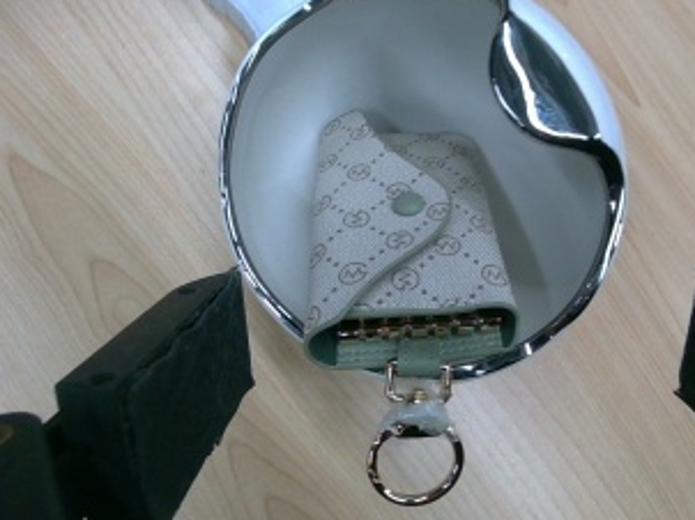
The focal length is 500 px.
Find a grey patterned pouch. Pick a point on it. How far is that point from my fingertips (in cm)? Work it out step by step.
Where the fingertips would meet: pixel (459, 300), depth ≈ 11.2 cm
Grey patterned pouch: pixel (413, 304), depth ≈ 14.2 cm
Ahead = object depth − fingertip depth = 14.2 − 11.2 = 3.0 cm
Right of the fingertips ≈ -1.1 cm
Down from the fingertips ≈ 0.3 cm
Distance = √(ahead² + right² + down²) = √(3.0² + (-1.1)² + 0.3²) = 3.2 cm
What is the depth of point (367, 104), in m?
0.20
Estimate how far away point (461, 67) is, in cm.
18.2
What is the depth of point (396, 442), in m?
0.23
